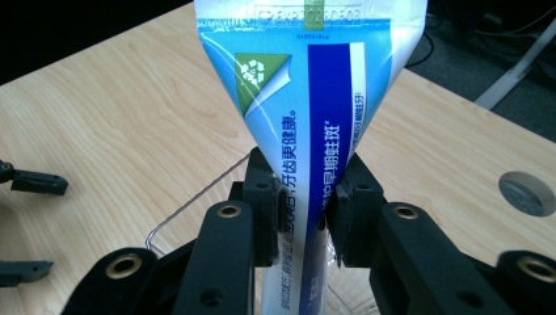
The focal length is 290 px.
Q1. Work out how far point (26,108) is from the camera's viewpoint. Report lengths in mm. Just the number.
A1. 349

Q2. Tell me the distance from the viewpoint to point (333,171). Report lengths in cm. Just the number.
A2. 8.4

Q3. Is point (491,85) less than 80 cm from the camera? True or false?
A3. False

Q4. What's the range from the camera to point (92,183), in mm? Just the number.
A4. 287

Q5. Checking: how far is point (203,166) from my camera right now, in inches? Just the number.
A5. 11.7

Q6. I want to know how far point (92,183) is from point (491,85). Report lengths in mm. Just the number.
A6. 1558

